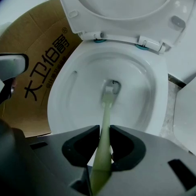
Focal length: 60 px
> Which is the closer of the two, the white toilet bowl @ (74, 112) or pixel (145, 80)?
Should be pixel (145, 80).
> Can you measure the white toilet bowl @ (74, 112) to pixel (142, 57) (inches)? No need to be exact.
Estimated: 13 in.
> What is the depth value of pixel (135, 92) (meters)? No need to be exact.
About 0.24 m.
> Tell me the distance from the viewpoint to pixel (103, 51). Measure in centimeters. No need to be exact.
Somewhere near 20 cm.
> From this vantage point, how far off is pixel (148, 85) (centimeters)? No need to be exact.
17 cm or so.
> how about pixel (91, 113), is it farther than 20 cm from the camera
yes
